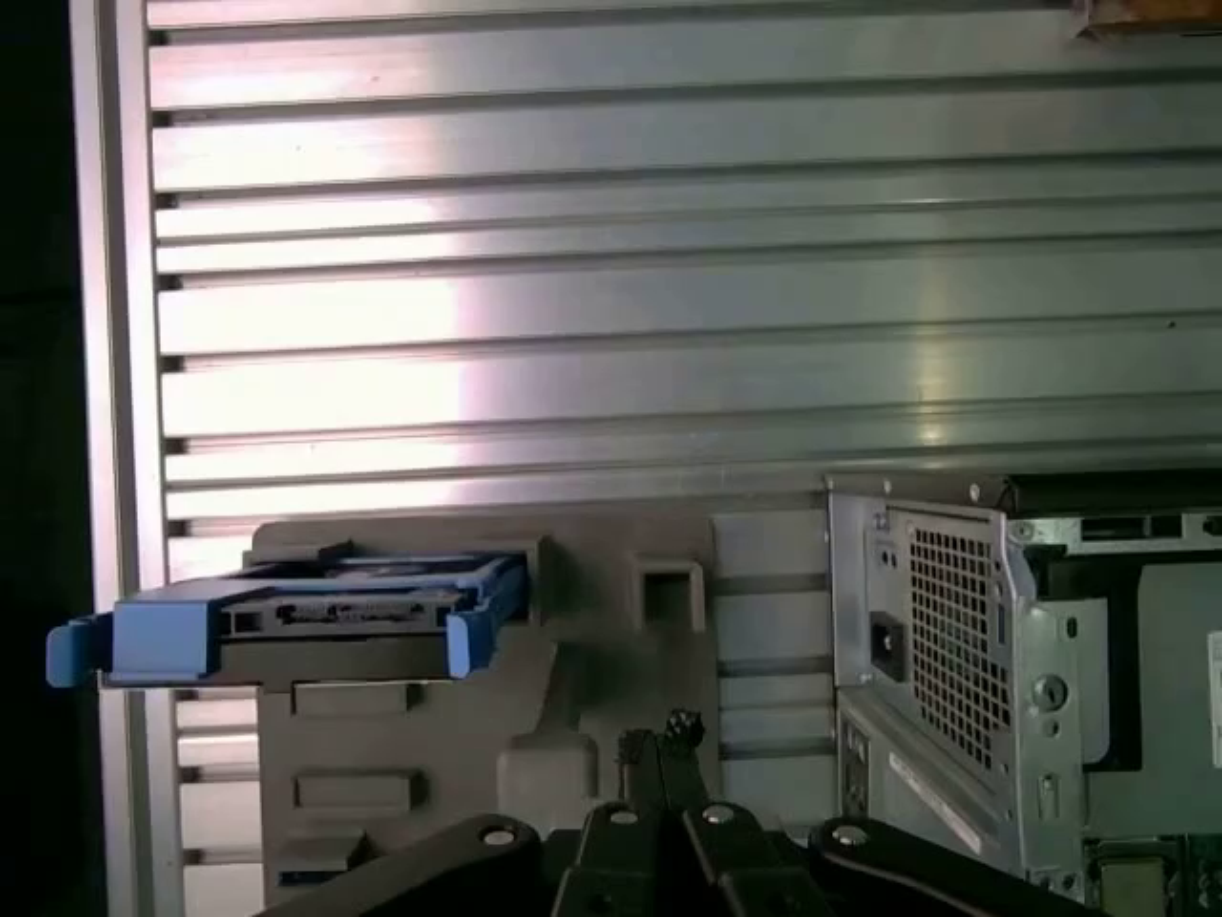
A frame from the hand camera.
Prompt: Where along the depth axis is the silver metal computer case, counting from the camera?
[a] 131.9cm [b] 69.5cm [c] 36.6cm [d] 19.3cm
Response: [d]

